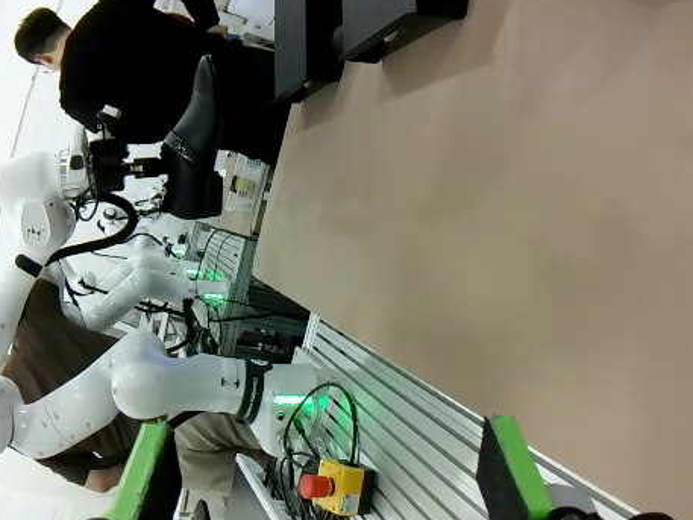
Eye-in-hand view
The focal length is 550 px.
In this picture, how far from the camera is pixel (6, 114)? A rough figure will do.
~424cm
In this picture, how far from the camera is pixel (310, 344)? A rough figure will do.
~115cm
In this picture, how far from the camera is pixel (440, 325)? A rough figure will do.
~49cm
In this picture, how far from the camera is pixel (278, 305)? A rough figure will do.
~215cm
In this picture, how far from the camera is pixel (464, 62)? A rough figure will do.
~55cm
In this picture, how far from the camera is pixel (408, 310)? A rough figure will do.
~55cm
